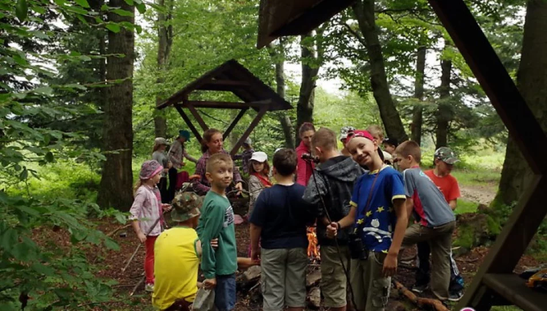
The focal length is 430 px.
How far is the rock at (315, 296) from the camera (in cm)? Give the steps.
Opposite edges: (315, 286), (316, 309)
Physical size ≈ 25.2 cm
Apparent size = √((316 − 315)² + (309 − 286)²) = 23 px
Depth = focal length × physical size ÷ apparent size = 430 × 25.2 ÷ 23 = 471.1 cm
